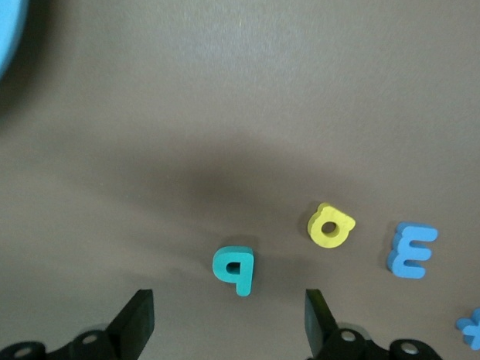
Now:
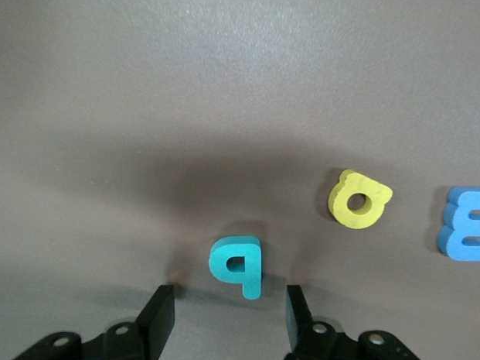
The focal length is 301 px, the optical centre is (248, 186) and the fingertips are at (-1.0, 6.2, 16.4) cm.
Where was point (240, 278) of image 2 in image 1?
[235, 279]
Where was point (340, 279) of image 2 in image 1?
[312, 285]
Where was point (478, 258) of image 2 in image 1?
[414, 276]
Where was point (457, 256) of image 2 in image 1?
[400, 274]
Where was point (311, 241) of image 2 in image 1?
[292, 255]
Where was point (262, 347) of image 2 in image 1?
[247, 336]
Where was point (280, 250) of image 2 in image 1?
[267, 259]
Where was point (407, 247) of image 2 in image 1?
[364, 264]
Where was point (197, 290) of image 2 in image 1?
[199, 286]
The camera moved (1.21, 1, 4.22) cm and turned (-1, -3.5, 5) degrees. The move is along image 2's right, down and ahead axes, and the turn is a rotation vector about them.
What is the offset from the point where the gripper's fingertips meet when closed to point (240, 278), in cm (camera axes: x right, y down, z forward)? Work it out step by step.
Same point in image 1: (235, 279)
Lens distortion: small
Corrected for the turn = (235, 279) rotated by (1, 3.5, -5) degrees = (261, 273)
Shift in x = 261 - 240 = 21 px
Pixels from centre = 261 - 248 = 13 px
Depth = (focal length * move right - pixels from centre * move ahead) / shift = (301 * 1.21 - 13 * 4.22) / 21 = (364.21 - 54.86) / 21 = 309.35 / 21 = 14.7 cm
Right of the camera = (x - centre x) * depth / focal length = (240 - 248) * 14.7 / 301 = -0.4 cm
Down from the camera = (y - centre y) * depth / focal length = (278 - 186) * 14.7 / 301 = 4.5 cm
Offset = (right, down, depth) - fingertips = (-0.4, 4.5, 14.7) - (-1.0, 6.2, 16.4) = (0.6, -1.7, -1.7) cm
Would closing now pinch that exact spot? no
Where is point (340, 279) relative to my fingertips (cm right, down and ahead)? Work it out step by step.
Same point in image 1: (312, 285)
Lens distortion: small
Corrected for the turn = (312, 285) rotated by (1, 3.5, -5) degrees = (339, 274)
Shift in y = 274 - 279 = -5 px, too small to triangulate
Depth ≈ 15.4 cm
Right of the camera = (x - centre x) * depth / focal length = (340 - 248) * 15.4 / 301 = 4.7 cm
Down from the camera = (y - centre y) * depth / focal length = (279 - 186) * 15.4 / 301 = 4.8 cm
Offset = (right, down, depth) - fingertips = (4.7, 4.8, 15.4) - (-1.0, 6.2, 16.4) = (5.7, -1.4, -1.0) cm
Would closing now pinch that exact spot? no
